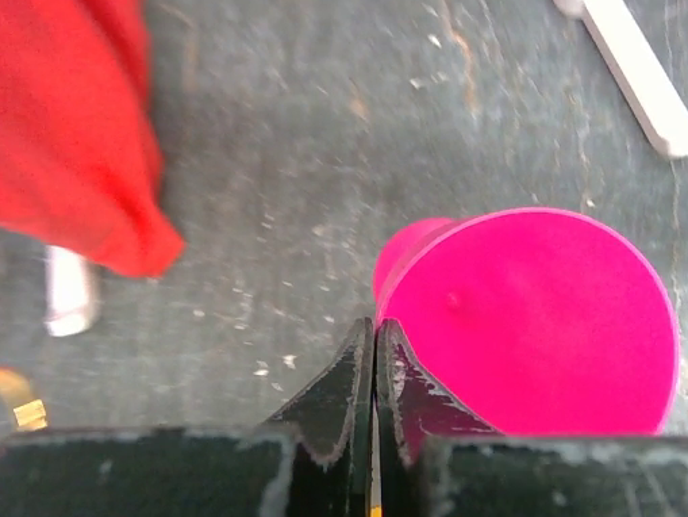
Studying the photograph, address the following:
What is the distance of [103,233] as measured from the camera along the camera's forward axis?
1.277 ft

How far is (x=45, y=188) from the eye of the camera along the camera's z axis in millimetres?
325

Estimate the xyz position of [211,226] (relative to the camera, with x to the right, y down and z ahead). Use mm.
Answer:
(-116, -28, 474)

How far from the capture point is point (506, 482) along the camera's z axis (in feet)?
0.10

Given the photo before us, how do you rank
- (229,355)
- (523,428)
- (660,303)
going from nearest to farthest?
(660,303)
(523,428)
(229,355)

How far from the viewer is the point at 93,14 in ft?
1.32

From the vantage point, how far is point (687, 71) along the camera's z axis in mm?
434

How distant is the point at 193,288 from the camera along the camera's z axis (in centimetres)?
46.2

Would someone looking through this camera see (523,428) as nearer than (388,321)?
No

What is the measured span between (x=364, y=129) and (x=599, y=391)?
36.1 cm

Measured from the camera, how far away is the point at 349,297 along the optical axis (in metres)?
0.44

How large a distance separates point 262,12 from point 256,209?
0.671 feet

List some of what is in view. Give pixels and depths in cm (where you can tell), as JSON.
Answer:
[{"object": "red cloth", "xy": [38, 81], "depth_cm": 33.9}, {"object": "wine glass", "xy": [538, 326]}, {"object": "white bar", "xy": [626, 35], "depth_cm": 42.7}]

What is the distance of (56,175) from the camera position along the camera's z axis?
33.7 cm

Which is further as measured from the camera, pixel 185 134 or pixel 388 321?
pixel 185 134

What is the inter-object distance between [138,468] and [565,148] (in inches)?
18.19

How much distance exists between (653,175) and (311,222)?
28.9 cm

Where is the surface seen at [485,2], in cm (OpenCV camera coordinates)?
(13.3, -24.1, 48.4)
